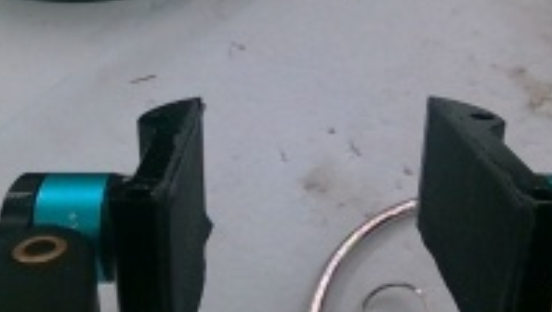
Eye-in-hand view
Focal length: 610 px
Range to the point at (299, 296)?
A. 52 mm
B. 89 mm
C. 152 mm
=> C.
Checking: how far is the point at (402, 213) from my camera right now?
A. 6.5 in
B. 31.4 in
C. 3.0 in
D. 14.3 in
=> A.
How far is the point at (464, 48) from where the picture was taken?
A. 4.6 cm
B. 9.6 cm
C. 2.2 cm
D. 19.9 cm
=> D.
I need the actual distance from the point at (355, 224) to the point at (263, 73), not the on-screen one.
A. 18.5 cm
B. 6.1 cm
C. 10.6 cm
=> B.
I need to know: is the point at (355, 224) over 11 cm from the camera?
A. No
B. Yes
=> B.
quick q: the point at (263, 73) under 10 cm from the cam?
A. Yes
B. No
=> B.
